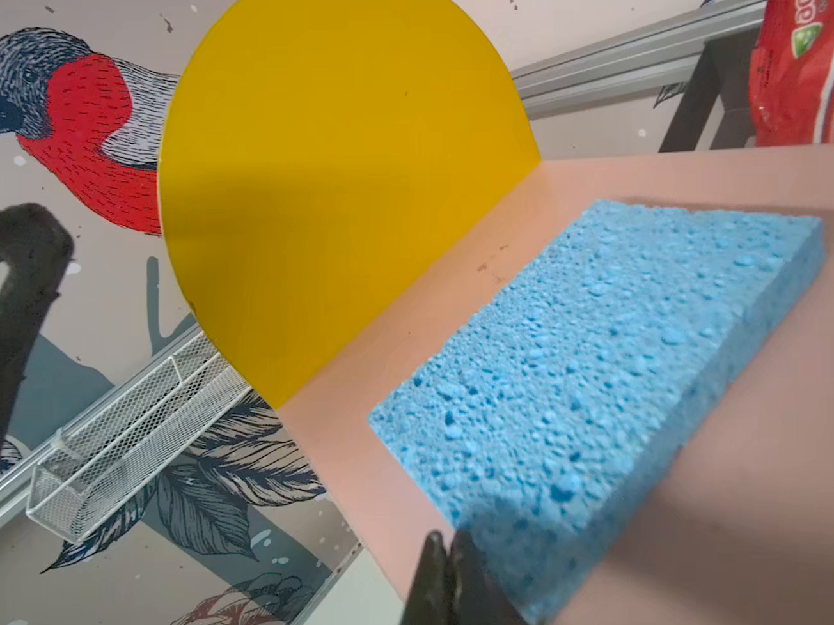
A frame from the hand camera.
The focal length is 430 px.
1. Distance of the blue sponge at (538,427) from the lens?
10.8 cm
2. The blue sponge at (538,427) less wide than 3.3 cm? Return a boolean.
false
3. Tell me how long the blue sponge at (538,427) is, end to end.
11.6 cm
